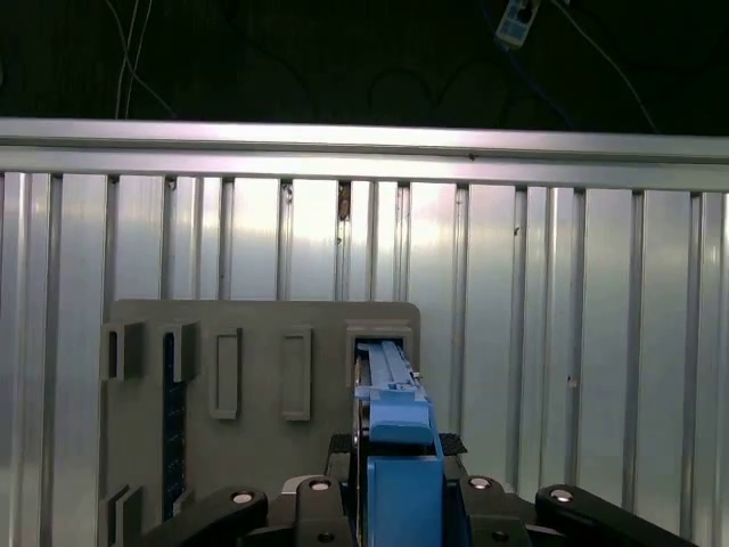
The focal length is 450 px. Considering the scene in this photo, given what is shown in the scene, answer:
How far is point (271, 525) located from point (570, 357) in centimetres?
26.4

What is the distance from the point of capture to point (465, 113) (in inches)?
44.39

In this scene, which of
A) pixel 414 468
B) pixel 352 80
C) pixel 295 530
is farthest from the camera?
pixel 352 80

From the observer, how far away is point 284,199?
312 mm

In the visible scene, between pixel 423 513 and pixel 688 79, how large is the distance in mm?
1415

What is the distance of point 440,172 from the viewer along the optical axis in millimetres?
306

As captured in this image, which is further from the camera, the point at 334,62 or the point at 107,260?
the point at 334,62

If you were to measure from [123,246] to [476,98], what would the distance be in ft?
3.378

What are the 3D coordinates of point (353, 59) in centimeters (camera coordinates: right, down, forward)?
(-2.2, -55.5, 113.1)

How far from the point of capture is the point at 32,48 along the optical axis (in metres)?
1.167

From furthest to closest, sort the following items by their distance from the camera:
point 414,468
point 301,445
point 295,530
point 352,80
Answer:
point 352,80 > point 301,445 > point 414,468 > point 295,530

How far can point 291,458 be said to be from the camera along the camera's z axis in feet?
0.972

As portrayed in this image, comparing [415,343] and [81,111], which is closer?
[415,343]

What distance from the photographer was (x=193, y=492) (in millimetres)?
294

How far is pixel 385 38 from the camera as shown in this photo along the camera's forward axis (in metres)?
1.129

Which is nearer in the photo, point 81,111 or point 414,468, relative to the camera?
point 414,468

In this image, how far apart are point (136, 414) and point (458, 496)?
0.259 meters

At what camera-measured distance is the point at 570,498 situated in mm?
105

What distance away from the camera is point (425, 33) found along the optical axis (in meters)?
1.126

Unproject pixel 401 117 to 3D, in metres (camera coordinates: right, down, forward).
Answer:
(0.098, -0.407, 1.130)

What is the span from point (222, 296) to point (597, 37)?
124.0 centimetres

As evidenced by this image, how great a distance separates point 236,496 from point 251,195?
0.235 m

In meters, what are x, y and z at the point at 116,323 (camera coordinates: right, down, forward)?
(-0.152, 0.027, 0.278)
